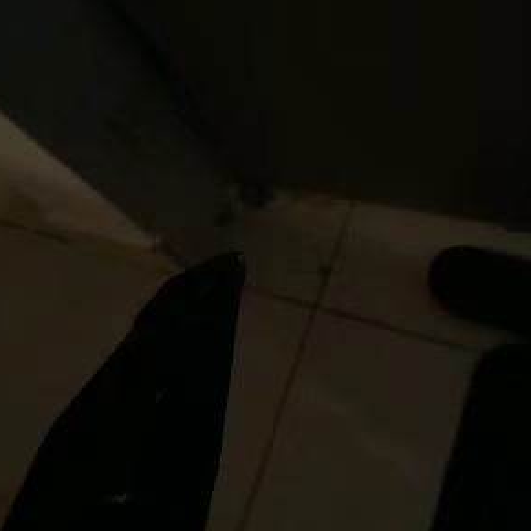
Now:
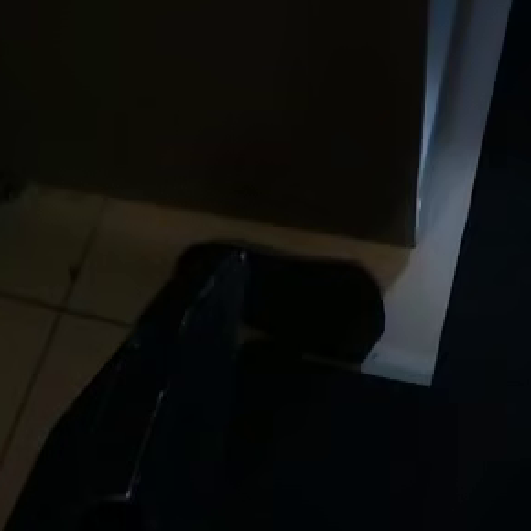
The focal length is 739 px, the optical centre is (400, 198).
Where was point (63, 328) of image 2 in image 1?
[317, 326]
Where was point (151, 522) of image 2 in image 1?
on the gripper
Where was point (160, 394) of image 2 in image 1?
on the gripper
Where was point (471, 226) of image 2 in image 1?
out of view
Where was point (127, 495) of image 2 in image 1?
on the gripper
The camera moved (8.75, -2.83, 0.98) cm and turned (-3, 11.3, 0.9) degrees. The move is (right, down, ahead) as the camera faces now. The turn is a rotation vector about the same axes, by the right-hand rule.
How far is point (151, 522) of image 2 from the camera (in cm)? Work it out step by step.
Match in image 1: it moves with the camera, so can't triangulate
Depth ~ 6.7 cm
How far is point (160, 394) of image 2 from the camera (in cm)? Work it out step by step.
Match in image 1: it moves with the camera, so can't triangulate
Depth ~ 7.2 cm
